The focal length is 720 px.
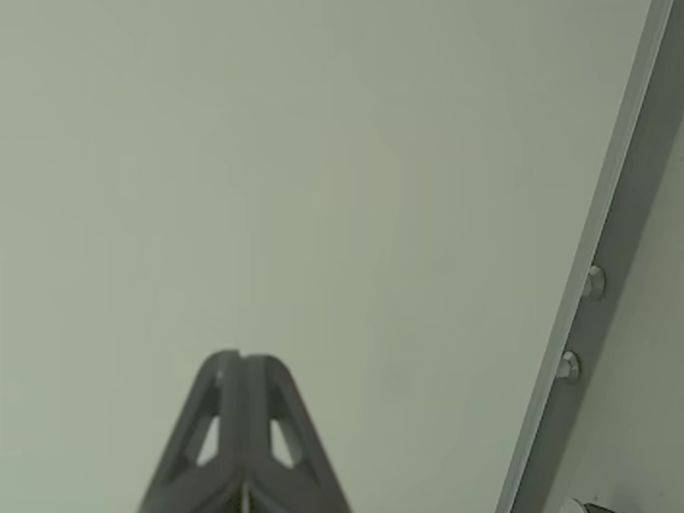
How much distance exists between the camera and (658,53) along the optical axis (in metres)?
0.722

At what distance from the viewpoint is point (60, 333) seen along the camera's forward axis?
0.667 meters

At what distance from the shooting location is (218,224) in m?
0.662

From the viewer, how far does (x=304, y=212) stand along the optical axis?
67.9cm

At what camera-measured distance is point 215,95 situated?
2.010 ft

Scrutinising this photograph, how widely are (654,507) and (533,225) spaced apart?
1.029 feet

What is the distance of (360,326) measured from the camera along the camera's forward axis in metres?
0.749

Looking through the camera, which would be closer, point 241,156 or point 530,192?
point 241,156

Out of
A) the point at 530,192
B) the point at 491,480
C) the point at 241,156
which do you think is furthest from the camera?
the point at 491,480

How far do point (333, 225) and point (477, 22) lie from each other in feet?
0.692

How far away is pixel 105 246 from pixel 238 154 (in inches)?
5.95

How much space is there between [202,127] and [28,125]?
5.87 inches

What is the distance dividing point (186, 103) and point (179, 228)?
0.116 metres

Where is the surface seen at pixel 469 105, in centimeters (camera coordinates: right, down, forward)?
(11.0, -13.1, 66.8)

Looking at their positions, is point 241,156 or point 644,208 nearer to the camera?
point 241,156

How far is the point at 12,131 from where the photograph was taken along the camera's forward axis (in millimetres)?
578

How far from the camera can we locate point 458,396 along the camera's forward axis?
819 millimetres

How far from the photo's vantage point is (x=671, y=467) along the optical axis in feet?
2.422

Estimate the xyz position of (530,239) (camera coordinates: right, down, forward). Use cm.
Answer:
(18.3, -1.5, 74.5)

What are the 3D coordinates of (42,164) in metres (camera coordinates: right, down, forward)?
(-0.260, -0.081, 0.598)

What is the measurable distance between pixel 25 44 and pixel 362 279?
0.377 metres

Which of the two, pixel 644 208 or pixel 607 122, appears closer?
pixel 607 122

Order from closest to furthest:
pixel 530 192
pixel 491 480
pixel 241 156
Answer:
pixel 241 156
pixel 530 192
pixel 491 480
